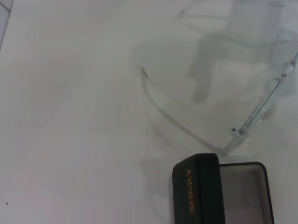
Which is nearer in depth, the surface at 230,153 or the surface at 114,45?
It looks like the surface at 230,153 is nearer.

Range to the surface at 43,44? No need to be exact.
Somewhere near 385 mm.

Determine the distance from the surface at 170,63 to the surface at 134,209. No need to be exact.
About 160 mm apart.

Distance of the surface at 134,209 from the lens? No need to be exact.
It's about 279 mm away.

